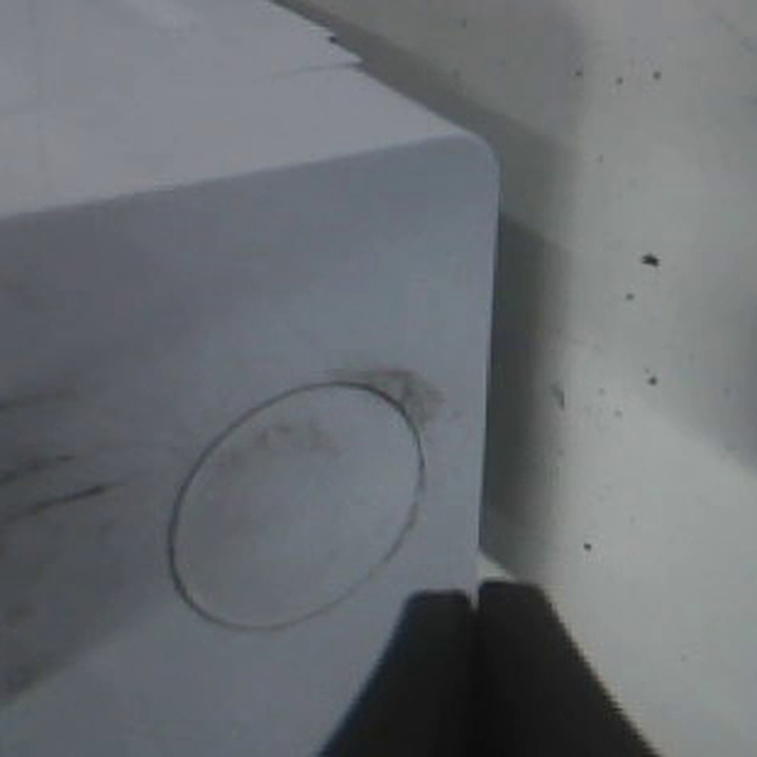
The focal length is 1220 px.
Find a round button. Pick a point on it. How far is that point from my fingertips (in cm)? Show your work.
Where the fingertips would meet: at (467, 676), depth ≈ 12.0 cm
Round button: at (301, 499), depth ≈ 15.1 cm
Ahead = object depth - fingertip depth = 15.1 - 12.0 = 3.1 cm
Right of the fingertips ≈ -2.0 cm
Down from the fingertips ≈ -1.4 cm
Straight-line distance = √(ahead² + right² + down²) = √(3.1² + (-2.0)² + (-1.4)²) = 3.9 cm
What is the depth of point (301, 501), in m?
0.151
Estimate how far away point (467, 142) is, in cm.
14.5
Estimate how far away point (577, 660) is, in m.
0.100
